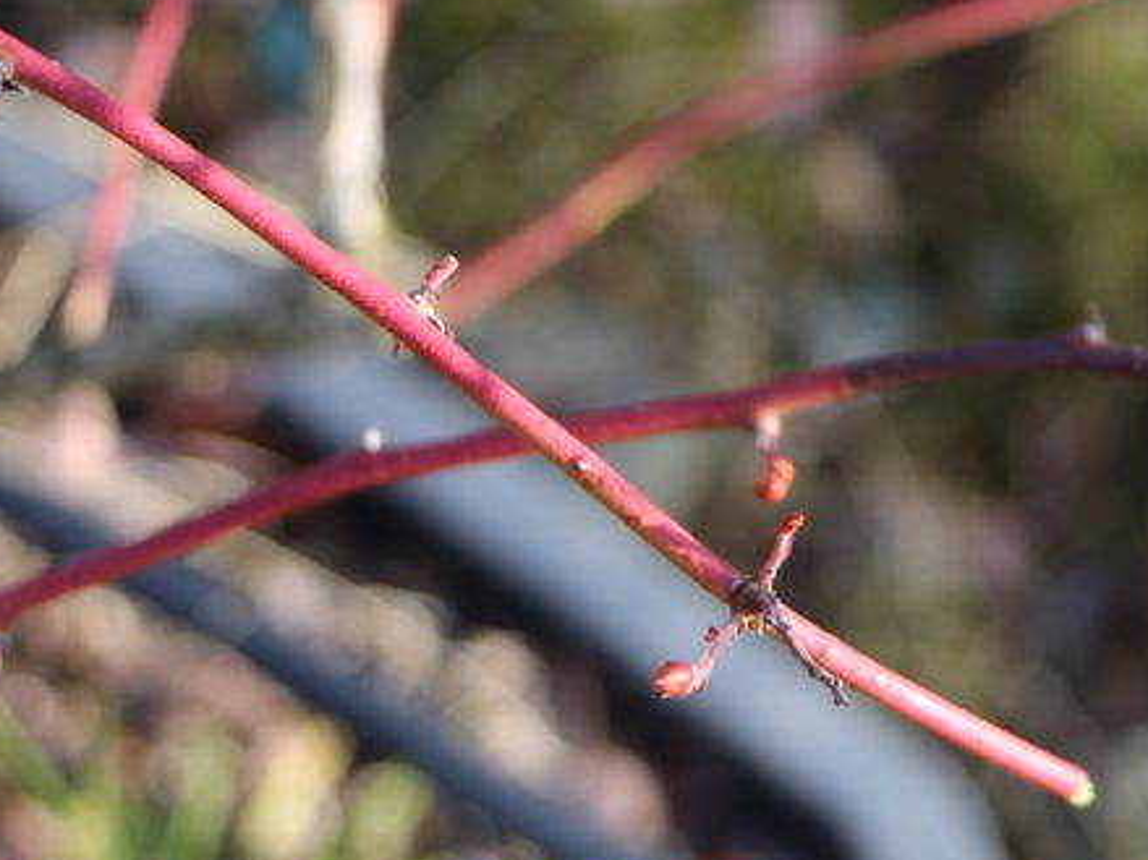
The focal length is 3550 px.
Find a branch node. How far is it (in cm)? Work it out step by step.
Location: (751, 620)
Endpoints: (681, 699), (806, 518)
Apparent span = √((806 - 681)² + (699 - 518)²) = 220 px
Real span ≈ 1.9 cm
Distance from the camera = focal length × real span / apparent span = 3550 × 1.9 / 220 = 30.7 cm
